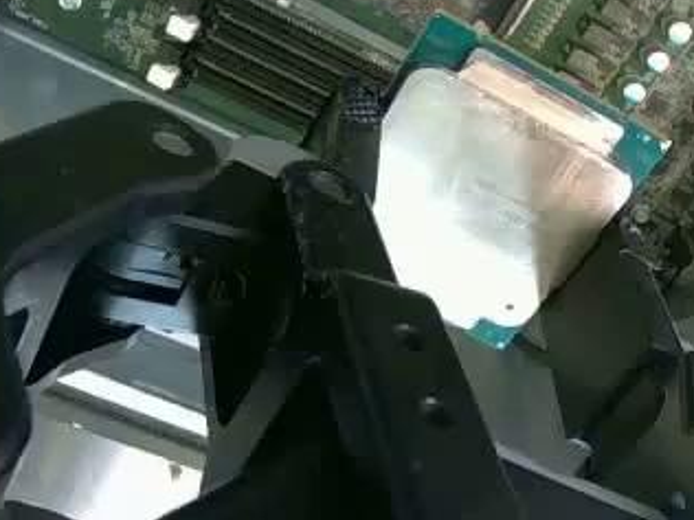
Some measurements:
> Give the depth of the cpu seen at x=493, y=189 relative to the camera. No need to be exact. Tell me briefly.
Along the camera's viewing axis, the cpu seen at x=493, y=189 is 14 centimetres out.
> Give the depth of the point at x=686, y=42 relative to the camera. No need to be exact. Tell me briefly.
Along the camera's viewing axis, the point at x=686, y=42 is 30 centimetres out.
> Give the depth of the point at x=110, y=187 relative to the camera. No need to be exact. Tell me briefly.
Along the camera's viewing axis, the point at x=110, y=187 is 9 centimetres out.
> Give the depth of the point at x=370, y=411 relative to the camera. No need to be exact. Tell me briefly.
Along the camera's viewing axis, the point at x=370, y=411 is 8 centimetres out.
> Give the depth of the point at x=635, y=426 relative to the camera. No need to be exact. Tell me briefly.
Along the camera's viewing axis, the point at x=635, y=426 is 12 centimetres out.
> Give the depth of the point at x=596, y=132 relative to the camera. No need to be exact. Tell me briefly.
Along the camera's viewing axis, the point at x=596, y=132 is 14 centimetres out.
